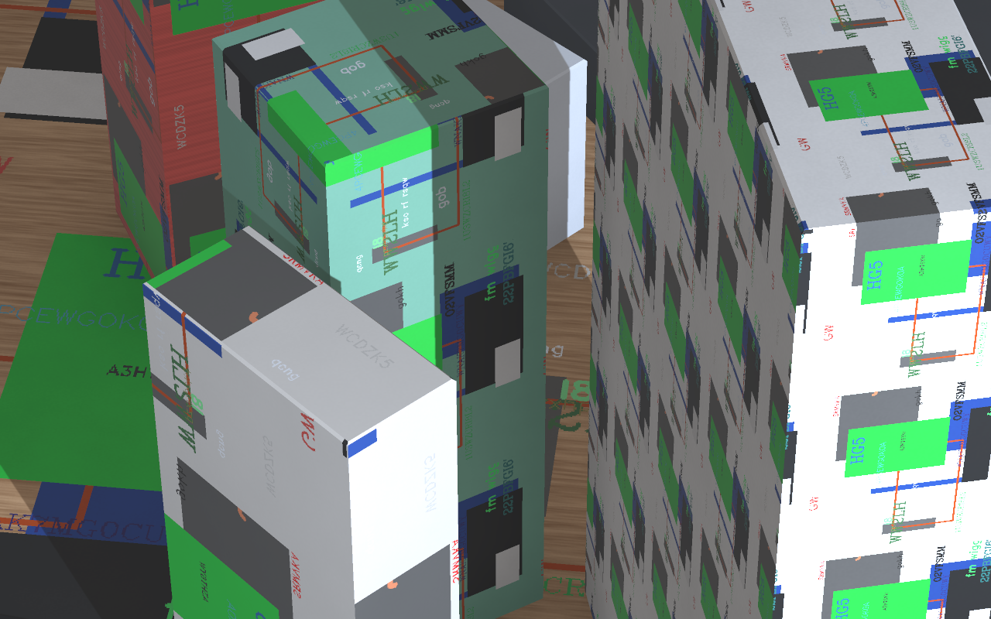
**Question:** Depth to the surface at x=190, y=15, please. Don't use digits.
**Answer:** One hundred nine centimetres

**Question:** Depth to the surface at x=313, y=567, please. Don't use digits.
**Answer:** Ninety centimetres

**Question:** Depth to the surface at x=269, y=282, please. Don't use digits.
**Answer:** Ninety centimetres

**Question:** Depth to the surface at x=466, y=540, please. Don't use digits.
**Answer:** One hundred three centimetres

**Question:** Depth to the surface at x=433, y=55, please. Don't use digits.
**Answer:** Ninety-four centimetres

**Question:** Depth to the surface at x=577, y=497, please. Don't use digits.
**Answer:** One hundred eleven centimetres

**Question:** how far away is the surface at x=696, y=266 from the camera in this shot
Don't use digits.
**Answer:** Eighty-three centimetres

